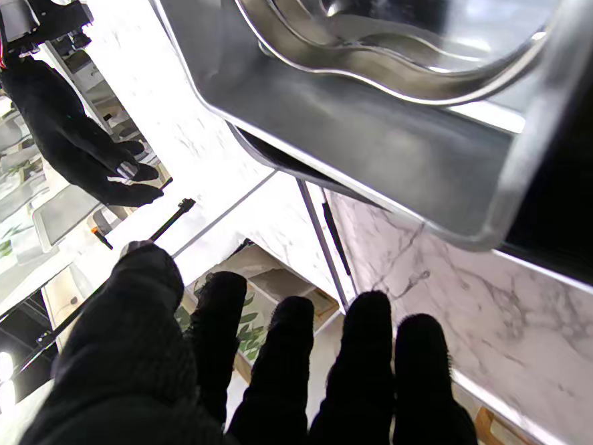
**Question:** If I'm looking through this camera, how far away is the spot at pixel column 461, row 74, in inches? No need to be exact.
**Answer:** Roughly 8 inches from the viewpoint.

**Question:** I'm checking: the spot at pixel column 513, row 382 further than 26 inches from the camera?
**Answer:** no

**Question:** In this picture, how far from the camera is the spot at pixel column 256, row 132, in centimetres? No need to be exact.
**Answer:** Close to 24 centimetres.

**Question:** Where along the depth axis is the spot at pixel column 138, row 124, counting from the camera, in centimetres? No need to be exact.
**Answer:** I'd estimate 85 centimetres.

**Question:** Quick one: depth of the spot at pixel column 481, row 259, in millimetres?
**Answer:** I'd estimate 285 millimetres.

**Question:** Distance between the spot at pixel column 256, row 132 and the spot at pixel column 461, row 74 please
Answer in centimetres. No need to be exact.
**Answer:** That's roughly 12 centimetres.

